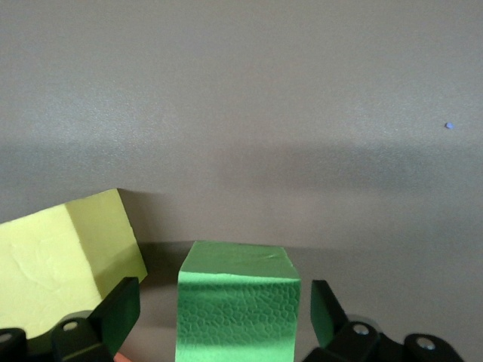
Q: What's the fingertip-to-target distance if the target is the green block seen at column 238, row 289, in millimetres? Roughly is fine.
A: Approx. 25 mm.
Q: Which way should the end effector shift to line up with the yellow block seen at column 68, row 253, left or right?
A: Left.
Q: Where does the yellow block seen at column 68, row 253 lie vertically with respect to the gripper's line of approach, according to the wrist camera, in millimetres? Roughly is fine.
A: 31 mm up.
